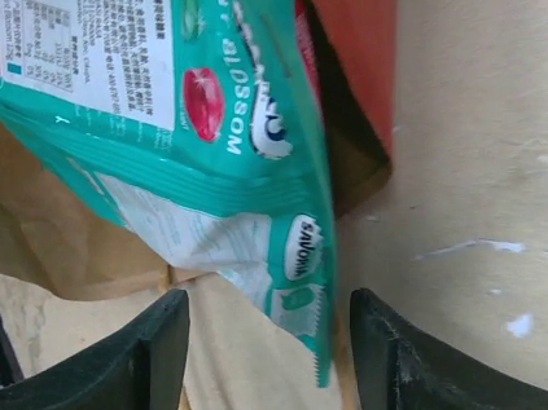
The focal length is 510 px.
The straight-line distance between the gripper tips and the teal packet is 0.07 metres.
